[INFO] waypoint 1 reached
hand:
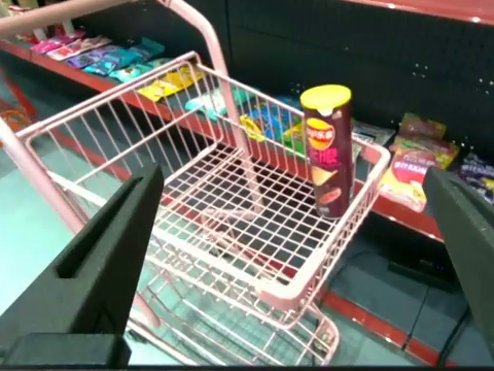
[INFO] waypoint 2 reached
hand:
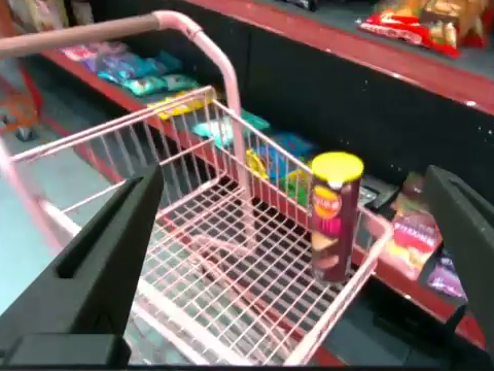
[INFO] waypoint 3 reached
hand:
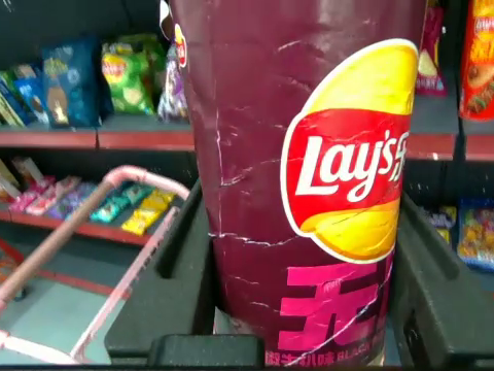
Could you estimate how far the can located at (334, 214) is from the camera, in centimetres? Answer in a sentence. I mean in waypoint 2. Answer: The range from the camera to the can located at (334, 214) is 45.5 centimetres.
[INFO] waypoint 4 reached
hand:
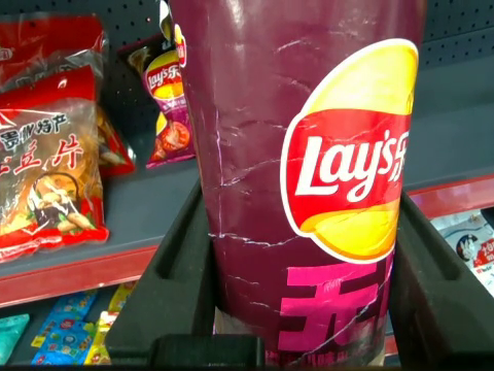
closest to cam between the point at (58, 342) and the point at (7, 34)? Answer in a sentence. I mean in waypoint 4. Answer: Between the point at (7, 34) and the point at (58, 342), the nearer to the camera turns out to be the point at (7, 34).
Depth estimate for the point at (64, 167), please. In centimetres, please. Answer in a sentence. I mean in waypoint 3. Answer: The distance between the lens and the point at (64, 167) is 157.5 centimetres.
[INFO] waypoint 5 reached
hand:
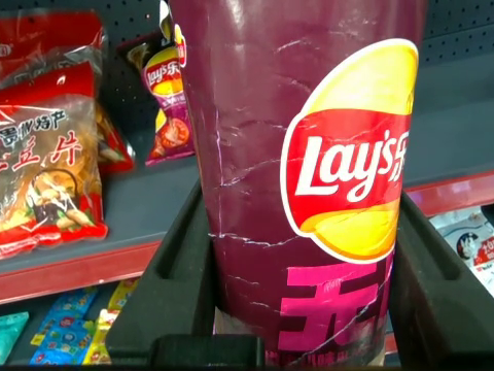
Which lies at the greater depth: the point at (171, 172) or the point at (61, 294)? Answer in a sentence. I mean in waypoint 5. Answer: Comparing how far the point at (171, 172) and the point at (61, 294) are from the camera, the farther is the point at (61, 294).
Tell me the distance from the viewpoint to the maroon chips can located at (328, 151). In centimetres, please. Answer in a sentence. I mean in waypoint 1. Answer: From the lens, the maroon chips can located at (328, 151) is about 47.0 centimetres away.
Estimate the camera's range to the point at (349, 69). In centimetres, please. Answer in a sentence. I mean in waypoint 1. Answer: Along the camera's viewing axis, the point at (349, 69) is 89.8 centimetres out.
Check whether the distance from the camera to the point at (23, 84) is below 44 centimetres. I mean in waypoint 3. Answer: no
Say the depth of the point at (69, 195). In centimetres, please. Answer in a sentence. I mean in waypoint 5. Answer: The point at (69, 195) has a depth from the camera of 43.3 centimetres.
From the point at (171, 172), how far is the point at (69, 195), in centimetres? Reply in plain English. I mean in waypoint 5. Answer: Straight-line distance, the point at (171, 172) to the point at (69, 195): 13.7 centimetres.
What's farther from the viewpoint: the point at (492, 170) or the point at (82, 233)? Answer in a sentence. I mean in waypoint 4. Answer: Ranking the point at (492, 170) and the point at (82, 233) by depth, the farther comes out as the point at (82, 233).
